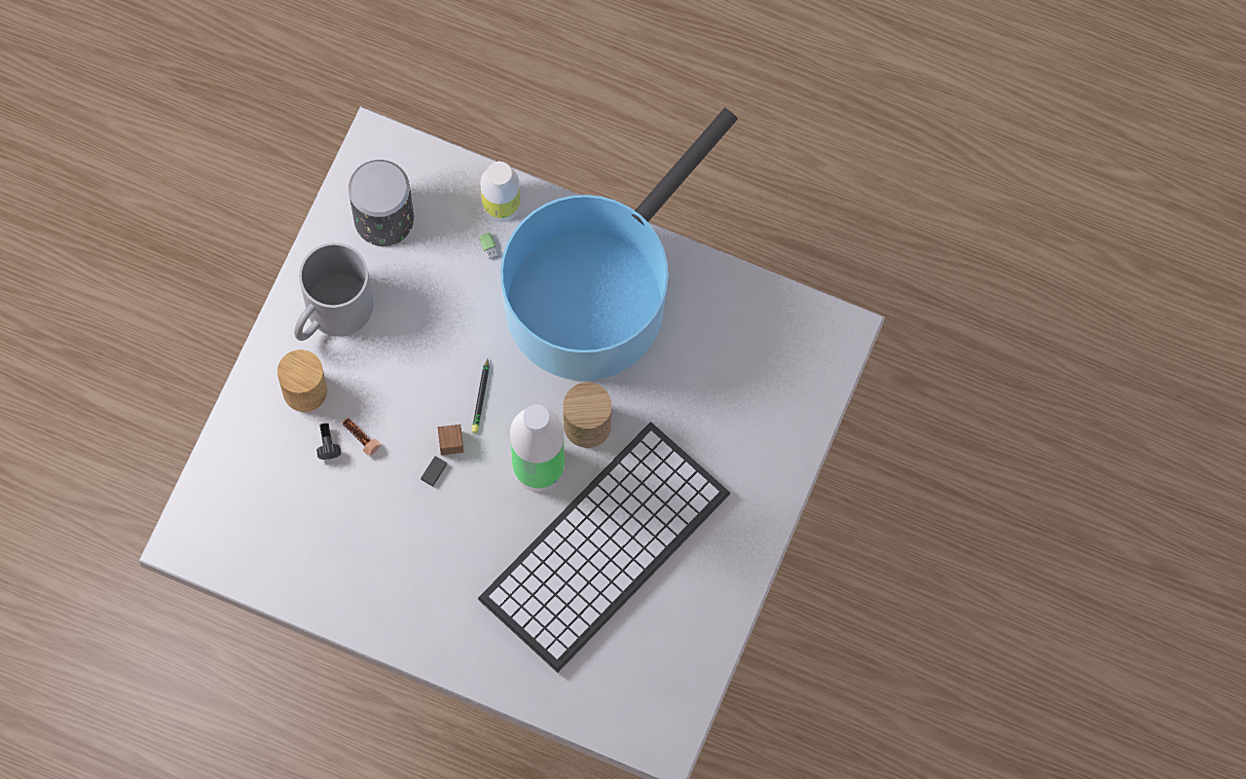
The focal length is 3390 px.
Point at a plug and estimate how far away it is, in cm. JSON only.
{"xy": [489, 245], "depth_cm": 416.3}
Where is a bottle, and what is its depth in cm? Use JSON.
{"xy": [537, 448], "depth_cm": 393.3}
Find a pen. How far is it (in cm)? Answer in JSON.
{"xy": [480, 397], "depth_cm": 410.5}
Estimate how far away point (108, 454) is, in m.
4.924
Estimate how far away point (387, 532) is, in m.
4.060
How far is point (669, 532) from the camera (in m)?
4.046
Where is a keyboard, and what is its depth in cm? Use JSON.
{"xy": [604, 546], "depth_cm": 403.9}
